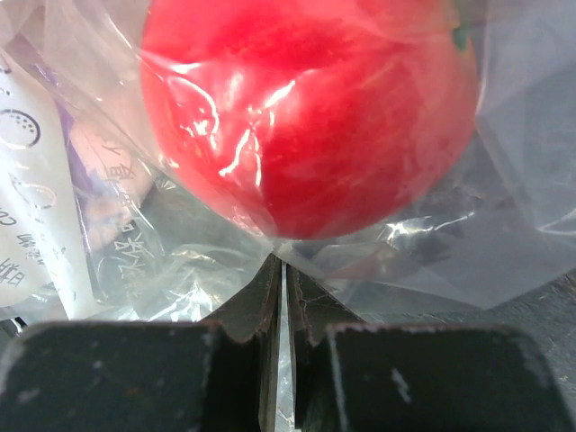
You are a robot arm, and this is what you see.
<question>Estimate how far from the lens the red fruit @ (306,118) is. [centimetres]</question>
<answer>Maybe 7.6 centimetres.</answer>
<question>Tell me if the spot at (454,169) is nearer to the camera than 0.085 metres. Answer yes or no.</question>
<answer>No.</answer>
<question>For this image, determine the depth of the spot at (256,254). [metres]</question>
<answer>0.158 metres.</answer>
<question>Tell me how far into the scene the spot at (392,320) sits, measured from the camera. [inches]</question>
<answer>About 5.4 inches from the camera.</answer>
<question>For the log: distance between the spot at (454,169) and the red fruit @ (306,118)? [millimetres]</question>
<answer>Roughly 66 millimetres in a straight line.</answer>
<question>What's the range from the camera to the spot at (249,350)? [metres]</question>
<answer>Around 0.050 metres.</answer>
